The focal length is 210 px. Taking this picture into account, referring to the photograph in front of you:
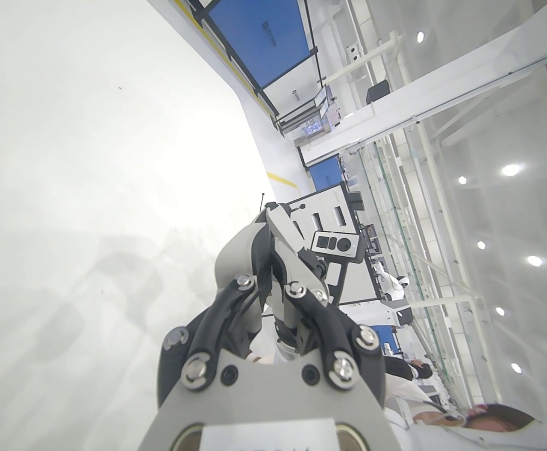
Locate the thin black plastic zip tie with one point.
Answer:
(261,201)

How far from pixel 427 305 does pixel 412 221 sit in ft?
5.860

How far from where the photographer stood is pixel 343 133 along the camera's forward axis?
3552mm

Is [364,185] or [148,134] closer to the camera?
[148,134]

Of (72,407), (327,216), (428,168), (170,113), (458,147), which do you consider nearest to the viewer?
(72,407)

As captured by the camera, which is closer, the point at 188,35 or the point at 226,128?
the point at 226,128

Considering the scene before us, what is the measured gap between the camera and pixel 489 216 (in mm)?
2897

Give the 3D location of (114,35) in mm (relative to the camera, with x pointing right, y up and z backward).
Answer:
(-199, 259, -234)

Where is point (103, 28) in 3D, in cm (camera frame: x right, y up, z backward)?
(-20.3, 25.6, -22.2)

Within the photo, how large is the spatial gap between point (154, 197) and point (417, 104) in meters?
3.820

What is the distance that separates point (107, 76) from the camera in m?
0.214

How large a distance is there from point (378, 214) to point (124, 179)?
5.035 metres

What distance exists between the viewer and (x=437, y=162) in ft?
11.970

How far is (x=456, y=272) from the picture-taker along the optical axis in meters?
3.774

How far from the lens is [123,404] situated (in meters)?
0.145

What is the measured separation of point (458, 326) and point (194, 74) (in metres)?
5.765

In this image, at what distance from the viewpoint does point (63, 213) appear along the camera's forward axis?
14.8 cm

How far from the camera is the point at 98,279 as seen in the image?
0.156 metres
